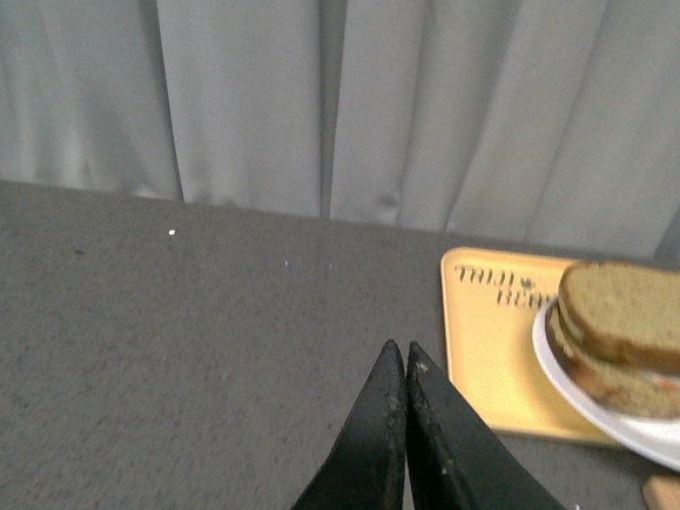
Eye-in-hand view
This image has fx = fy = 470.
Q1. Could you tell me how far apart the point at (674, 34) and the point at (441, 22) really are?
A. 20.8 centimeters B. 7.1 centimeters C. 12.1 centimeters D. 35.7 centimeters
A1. A

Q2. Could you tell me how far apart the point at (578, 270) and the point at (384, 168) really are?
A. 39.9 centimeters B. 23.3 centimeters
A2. B

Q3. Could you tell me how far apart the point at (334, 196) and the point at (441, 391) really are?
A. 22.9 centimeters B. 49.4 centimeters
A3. B

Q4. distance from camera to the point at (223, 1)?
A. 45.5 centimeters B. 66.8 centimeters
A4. A

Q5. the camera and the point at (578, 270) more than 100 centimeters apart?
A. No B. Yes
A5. A

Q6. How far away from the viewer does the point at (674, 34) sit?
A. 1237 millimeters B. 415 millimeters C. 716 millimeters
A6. B

